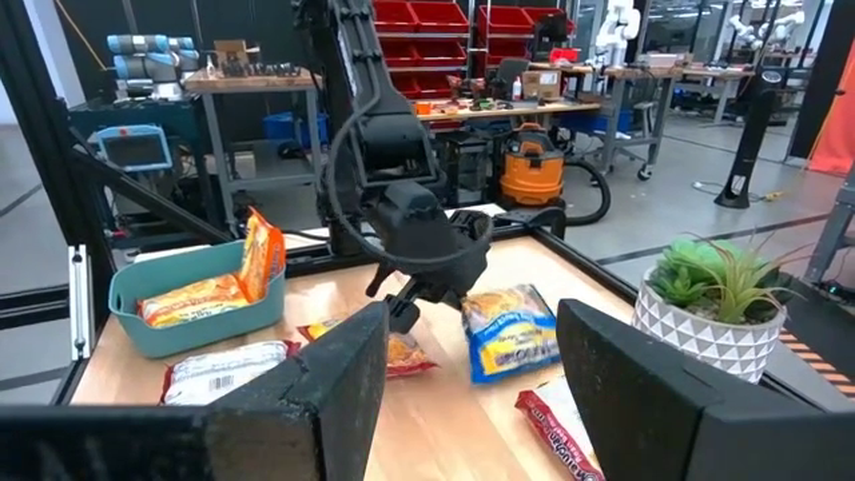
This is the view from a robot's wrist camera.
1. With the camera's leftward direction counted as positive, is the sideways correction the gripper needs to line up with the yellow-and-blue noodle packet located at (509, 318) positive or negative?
negative
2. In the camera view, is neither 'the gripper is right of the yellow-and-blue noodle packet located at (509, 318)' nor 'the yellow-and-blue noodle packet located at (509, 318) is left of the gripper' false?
no
